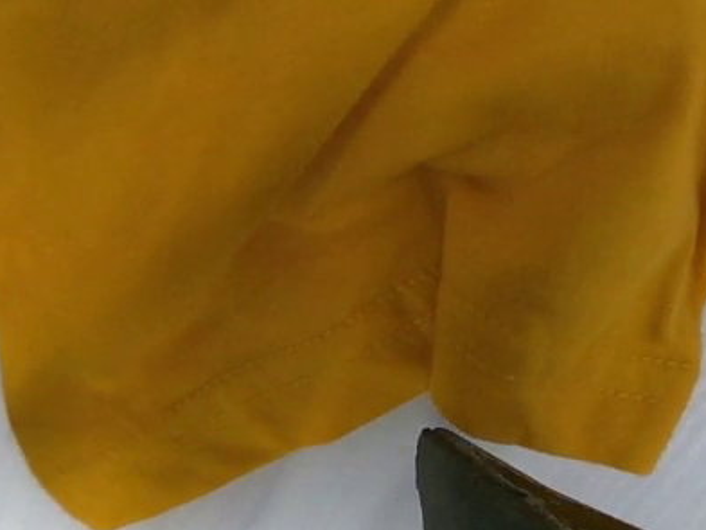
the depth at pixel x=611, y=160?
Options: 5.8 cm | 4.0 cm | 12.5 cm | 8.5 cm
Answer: 12.5 cm
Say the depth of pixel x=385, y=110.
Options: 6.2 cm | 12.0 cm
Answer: 12.0 cm
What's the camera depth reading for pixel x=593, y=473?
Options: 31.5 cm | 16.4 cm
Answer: 16.4 cm
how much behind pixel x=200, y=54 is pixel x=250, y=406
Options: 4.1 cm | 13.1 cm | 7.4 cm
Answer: 4.1 cm
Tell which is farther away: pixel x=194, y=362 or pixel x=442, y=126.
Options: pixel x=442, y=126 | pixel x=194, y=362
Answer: pixel x=194, y=362
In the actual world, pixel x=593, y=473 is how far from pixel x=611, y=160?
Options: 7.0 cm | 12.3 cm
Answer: 7.0 cm
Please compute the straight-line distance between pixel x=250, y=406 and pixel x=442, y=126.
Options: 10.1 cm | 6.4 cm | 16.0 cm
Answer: 6.4 cm
